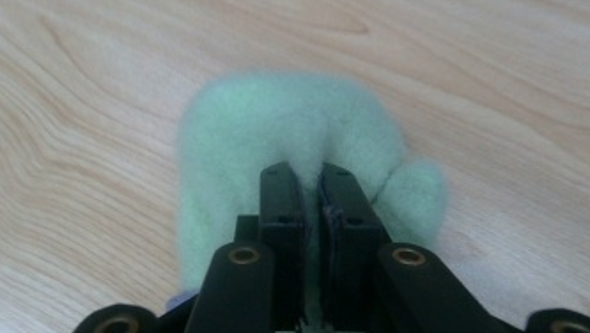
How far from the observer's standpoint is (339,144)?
0.115m

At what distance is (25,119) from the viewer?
13.7 centimetres

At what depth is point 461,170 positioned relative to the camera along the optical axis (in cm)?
13.3

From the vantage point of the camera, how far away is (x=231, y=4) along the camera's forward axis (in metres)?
0.162

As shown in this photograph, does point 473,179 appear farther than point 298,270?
Yes

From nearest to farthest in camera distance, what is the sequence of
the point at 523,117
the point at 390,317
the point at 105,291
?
the point at 390,317 < the point at 105,291 < the point at 523,117

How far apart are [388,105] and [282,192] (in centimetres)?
7.3

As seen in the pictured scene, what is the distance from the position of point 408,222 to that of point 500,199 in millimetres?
45

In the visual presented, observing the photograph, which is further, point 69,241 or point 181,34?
point 181,34

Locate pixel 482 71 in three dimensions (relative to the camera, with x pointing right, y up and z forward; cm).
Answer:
(7.0, 3.5, 15.0)

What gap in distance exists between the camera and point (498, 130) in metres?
0.140

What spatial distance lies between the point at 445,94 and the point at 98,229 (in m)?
0.131

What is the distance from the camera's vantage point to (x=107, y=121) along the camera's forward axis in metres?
0.138

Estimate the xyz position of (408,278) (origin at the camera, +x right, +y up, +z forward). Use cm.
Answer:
(1.9, -1.9, 6.6)

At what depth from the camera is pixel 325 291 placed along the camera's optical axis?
0.081 metres

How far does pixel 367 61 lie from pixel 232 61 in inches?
2.05

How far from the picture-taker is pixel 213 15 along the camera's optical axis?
0.160 metres

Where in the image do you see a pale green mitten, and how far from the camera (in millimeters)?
(289,133), 112 millimeters
